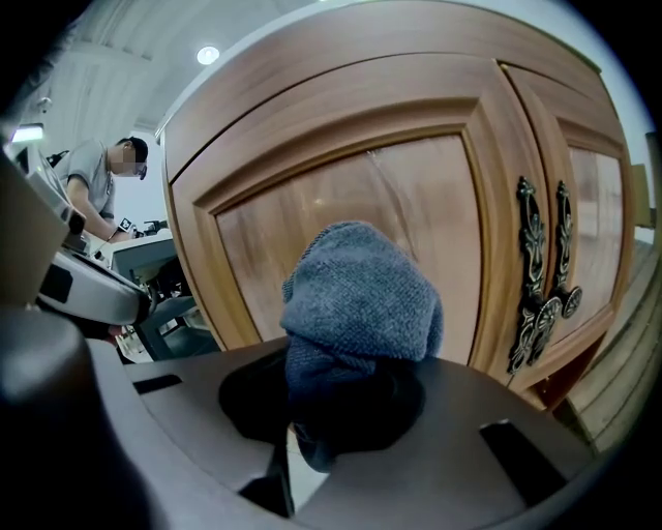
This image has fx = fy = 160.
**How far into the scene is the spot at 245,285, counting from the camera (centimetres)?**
11.2 centimetres

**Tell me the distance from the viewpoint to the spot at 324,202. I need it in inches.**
3.2 inches

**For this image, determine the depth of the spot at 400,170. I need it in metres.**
0.067 metres

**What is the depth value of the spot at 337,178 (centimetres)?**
7.6 centimetres

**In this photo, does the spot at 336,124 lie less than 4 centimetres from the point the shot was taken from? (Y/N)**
N

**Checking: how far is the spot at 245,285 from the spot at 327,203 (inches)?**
3.4 inches

